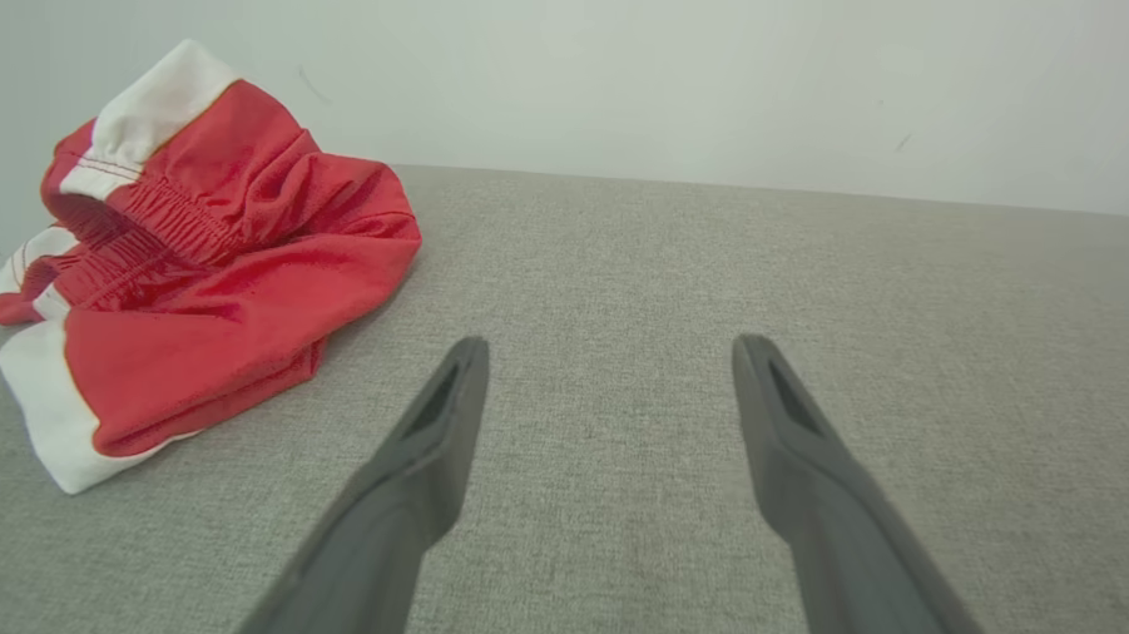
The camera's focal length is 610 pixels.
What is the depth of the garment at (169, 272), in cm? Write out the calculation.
True span ≈ 14.8 cm
Opposite edges: (16, 398), (319, 150)
Span in the image = √((319 - 16)² + (398 - 150)²) = 392 px
Depth = focal length × true span / span in the image = 610 × 14.8 / 392 = 23.0 cm
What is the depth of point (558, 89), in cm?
57.8
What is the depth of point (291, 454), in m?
0.215
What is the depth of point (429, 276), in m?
0.310
